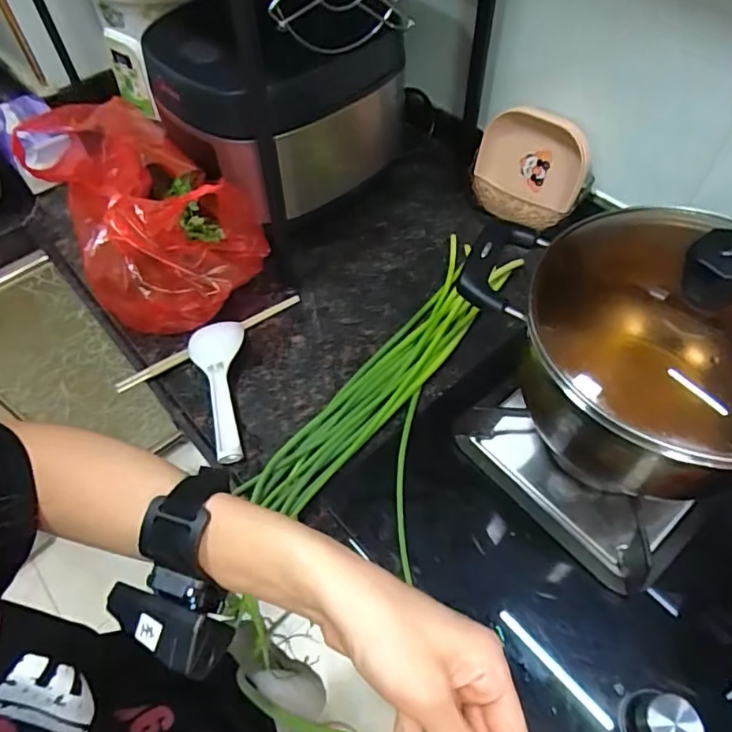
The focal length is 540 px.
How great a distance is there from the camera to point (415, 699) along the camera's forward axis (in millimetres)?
238

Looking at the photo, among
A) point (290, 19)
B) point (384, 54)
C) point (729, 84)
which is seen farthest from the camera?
point (729, 84)

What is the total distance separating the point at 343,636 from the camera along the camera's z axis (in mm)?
251

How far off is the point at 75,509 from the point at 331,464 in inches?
10.68

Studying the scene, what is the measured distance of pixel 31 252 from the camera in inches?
30.58

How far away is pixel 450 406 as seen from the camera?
0.572m

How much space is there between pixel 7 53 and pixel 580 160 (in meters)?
0.947

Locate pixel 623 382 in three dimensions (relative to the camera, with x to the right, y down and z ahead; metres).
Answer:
(0.249, 0.016, 0.522)

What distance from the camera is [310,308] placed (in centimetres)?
65.8

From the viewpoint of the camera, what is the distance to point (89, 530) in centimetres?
30.3

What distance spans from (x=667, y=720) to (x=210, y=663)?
13.79 inches

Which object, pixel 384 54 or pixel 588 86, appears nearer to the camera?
pixel 384 54

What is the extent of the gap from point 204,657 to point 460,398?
36.8 cm

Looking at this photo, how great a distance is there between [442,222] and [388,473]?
365 millimetres

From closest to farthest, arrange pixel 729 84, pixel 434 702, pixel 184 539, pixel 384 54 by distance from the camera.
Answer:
pixel 434 702, pixel 184 539, pixel 384 54, pixel 729 84

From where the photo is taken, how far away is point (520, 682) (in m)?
0.666

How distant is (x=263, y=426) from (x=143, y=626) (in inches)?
11.94

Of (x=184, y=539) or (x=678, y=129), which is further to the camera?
(x=678, y=129)

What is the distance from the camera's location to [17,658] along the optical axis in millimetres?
247

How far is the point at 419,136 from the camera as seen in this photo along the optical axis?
31.22 inches

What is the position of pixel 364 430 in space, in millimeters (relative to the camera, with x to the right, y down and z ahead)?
(-1, 67, 561)

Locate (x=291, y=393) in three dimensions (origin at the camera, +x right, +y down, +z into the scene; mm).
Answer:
(-82, 30, 596)

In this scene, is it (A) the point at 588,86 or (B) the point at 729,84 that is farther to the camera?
(A) the point at 588,86
